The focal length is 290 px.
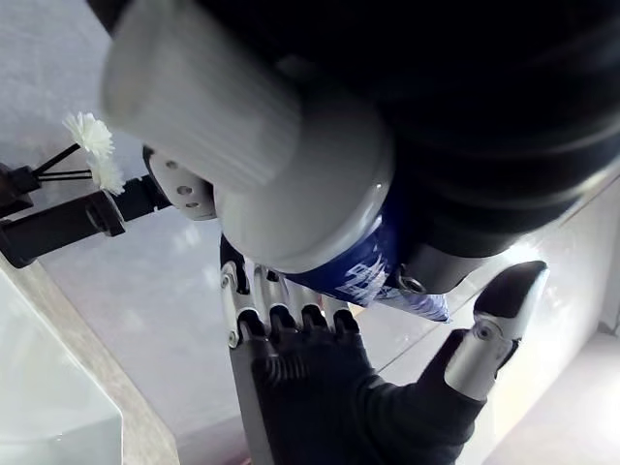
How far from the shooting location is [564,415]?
1029 mm

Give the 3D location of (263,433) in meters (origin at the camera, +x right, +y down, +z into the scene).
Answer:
(-0.022, 0.079, 0.121)

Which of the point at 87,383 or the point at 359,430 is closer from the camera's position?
the point at 359,430

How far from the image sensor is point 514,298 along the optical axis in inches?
4.37

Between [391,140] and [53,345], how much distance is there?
1.166 ft

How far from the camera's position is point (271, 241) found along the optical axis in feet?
0.237

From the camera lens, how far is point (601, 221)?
108.4cm

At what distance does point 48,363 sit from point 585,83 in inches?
15.68

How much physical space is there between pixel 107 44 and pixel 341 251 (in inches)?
16.60

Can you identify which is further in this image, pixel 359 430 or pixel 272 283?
pixel 272 283

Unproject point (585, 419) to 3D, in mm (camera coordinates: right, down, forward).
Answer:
(937, 617, 999)

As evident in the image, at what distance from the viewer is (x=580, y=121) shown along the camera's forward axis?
0.044 metres

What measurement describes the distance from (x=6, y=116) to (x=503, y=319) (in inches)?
18.32

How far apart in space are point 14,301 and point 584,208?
140.6 cm

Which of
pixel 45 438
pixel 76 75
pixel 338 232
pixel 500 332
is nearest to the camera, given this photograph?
pixel 338 232

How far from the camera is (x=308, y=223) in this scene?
67 mm

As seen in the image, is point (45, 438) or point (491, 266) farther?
point (491, 266)

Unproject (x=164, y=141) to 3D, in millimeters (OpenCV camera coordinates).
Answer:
(-29, -19, 56)

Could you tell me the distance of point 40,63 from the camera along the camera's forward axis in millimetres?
304

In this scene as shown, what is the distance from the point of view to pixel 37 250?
277mm

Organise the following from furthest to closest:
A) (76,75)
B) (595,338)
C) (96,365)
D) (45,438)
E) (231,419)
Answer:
(595,338)
(231,419)
(96,365)
(76,75)
(45,438)

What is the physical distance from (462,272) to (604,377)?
156.0 cm

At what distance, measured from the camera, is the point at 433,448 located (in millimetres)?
109
